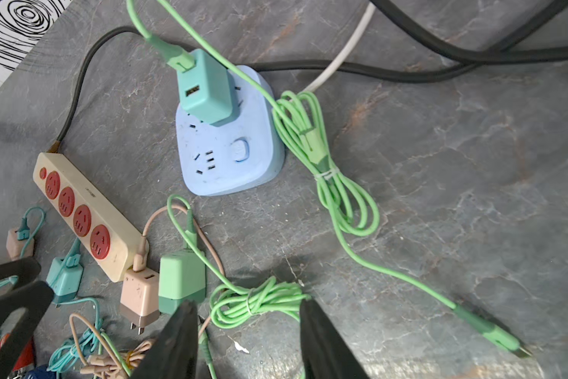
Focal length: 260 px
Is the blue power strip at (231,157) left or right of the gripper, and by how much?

Left 1.5 cm.

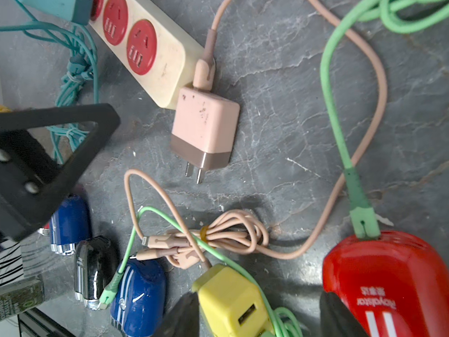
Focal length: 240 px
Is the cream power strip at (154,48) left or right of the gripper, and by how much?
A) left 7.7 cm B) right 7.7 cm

A)

